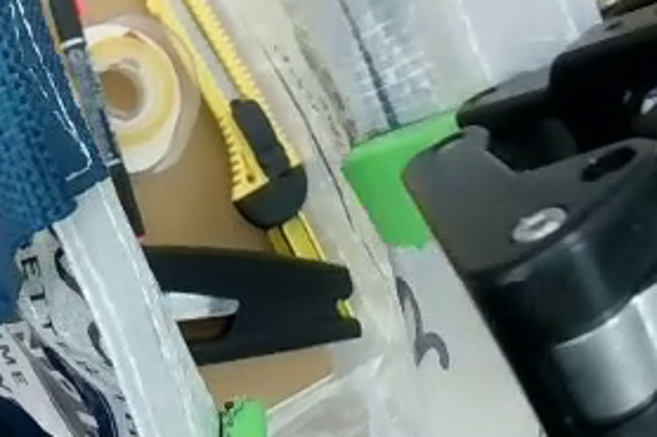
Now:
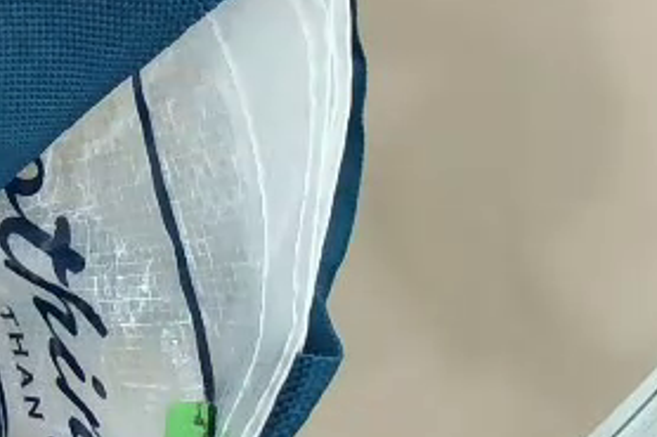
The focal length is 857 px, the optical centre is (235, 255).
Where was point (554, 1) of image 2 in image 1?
out of view
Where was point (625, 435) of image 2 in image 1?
out of view
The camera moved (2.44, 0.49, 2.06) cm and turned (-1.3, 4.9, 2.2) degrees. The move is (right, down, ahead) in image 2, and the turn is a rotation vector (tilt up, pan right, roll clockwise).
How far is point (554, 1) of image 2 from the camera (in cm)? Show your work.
Same point in image 1: out of view, so can't triangulate
Depth by eye ≈ 48.0 cm
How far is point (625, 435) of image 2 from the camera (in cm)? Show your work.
Same point in image 1: out of view, so can't triangulate
Depth by eye ≈ 69.5 cm
